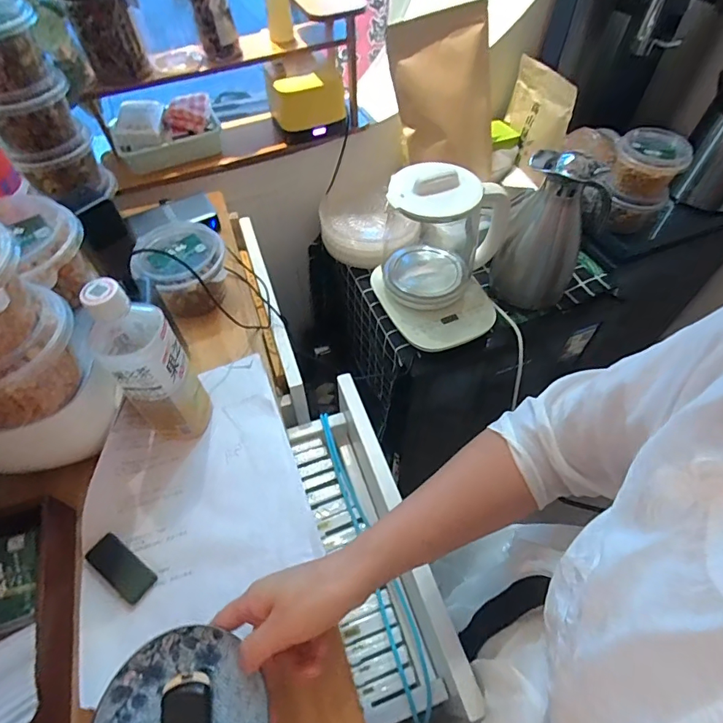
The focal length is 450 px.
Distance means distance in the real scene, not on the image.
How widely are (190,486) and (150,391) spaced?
115 millimetres

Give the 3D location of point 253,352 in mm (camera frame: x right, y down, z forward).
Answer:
(-135, -11, 563)

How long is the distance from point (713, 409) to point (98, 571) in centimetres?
48.2

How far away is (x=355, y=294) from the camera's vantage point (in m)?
0.884

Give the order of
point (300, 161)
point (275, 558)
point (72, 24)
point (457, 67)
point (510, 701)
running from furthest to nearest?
point (300, 161), point (457, 67), point (72, 24), point (275, 558), point (510, 701)

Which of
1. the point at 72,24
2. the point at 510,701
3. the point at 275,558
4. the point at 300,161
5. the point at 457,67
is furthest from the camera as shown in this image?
the point at 300,161

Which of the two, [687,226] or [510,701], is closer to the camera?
[510,701]

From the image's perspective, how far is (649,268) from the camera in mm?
879

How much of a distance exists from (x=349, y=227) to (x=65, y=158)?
0.452 meters

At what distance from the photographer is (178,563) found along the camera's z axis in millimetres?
424

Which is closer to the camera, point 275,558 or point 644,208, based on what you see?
point 275,558

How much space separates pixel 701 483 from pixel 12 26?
0.720 meters

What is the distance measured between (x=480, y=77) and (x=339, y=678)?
87.3 centimetres

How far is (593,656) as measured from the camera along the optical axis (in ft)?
0.653

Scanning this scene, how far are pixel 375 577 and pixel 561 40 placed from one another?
994mm

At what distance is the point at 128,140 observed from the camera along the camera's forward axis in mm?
703

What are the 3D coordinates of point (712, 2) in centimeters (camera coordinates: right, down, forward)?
(62.8, -64.3, 80.3)

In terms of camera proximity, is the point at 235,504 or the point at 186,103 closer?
the point at 235,504

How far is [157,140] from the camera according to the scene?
27.89 inches

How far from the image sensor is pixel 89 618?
15.30 inches

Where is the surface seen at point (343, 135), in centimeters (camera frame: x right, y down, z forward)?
(-3.2, -40.5, 80.3)

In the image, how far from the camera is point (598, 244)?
0.840m

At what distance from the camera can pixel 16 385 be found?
34.3 centimetres
